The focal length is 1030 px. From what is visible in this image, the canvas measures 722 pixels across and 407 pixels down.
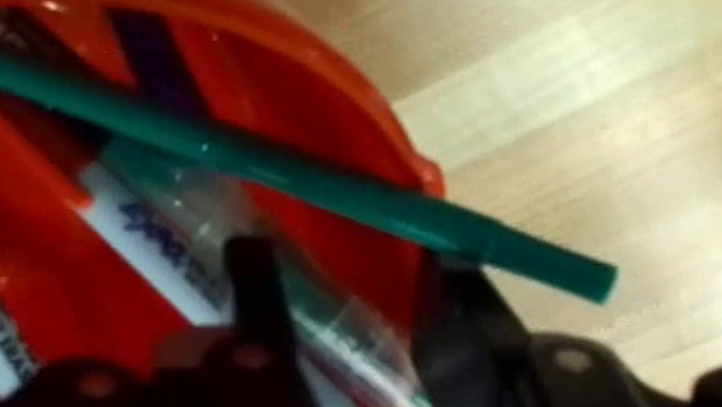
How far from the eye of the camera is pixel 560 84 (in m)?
0.26

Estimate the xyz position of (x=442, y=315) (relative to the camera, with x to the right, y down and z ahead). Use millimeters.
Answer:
(12, 17, 163)

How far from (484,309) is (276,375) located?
39 millimetres

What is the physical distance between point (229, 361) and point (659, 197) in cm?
18.8

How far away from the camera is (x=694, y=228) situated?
0.974 ft

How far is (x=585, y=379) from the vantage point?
0.13 m

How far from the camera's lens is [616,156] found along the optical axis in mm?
274

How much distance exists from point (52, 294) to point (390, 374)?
0.10 m

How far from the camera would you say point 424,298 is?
0.17 metres

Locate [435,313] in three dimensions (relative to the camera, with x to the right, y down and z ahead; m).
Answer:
(0.011, 0.017, 0.166)

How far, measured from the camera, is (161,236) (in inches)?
6.63

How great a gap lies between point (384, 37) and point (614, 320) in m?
0.13

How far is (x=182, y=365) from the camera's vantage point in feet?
0.42

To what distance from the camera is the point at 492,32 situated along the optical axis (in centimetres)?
24.1

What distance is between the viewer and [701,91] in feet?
0.87

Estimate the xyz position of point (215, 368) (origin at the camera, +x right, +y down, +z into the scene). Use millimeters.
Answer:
(-17, 20, 123)
